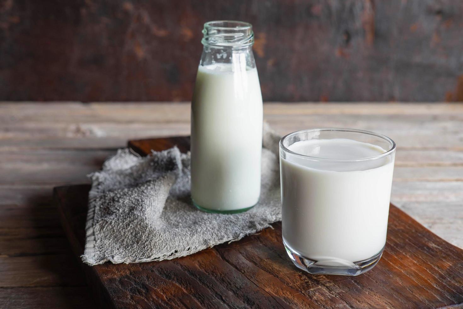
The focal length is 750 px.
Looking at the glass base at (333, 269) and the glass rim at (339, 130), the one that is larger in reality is the glass rim.
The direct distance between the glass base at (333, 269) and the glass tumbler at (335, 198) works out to fifty-nine millimetres.
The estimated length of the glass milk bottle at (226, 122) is one hundred sixty-five millimetres.
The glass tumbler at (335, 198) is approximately seventy-nine millimetres in width.
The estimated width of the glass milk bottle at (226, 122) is sixty millimetres.
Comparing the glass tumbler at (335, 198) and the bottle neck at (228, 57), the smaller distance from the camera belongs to the glass tumbler.
